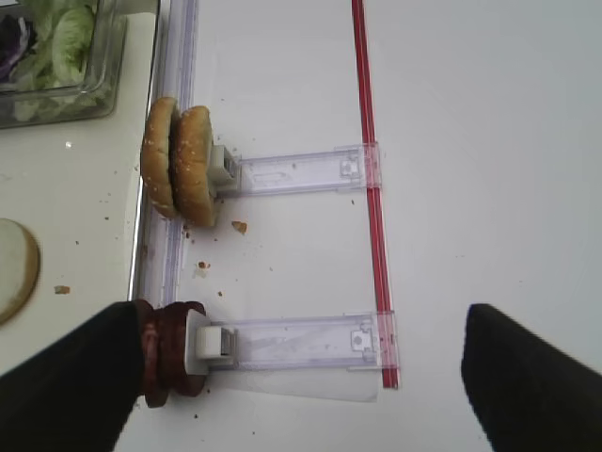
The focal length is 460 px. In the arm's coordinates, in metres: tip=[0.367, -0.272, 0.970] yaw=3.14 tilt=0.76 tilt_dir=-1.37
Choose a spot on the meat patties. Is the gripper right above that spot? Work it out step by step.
Meat patties: pixel (170, 362)
Going straight down, the gripper lands at: (359, 368)
Error right in the picture ≈ -0.113 m
Error up in the picture ≈ 0.002 m
Picture right, in the arm's axes = (cos(yaw), sin(yaw)) = (cos(3.14), sin(3.14)) = (-1.000, 0.002)
Picture up, in the arm's axes = (-sin(yaw), cos(yaw)) = (-0.002, -1.000)
Move = error right × picture right + error up × picture up = -0.113 × (-1.000, 0.002) + 0.002 × (-0.002, -1.000) = (0.113, -0.002) m
Target = tip + move = (0.367, -0.272) + (0.113, -0.002) = (0.480, -0.274) m
Distance to move = √(0.113² + (-0.002)²) = 0.113 m
Lined up (within 0.02 m)? 0.113 ≥ 0.02, so no
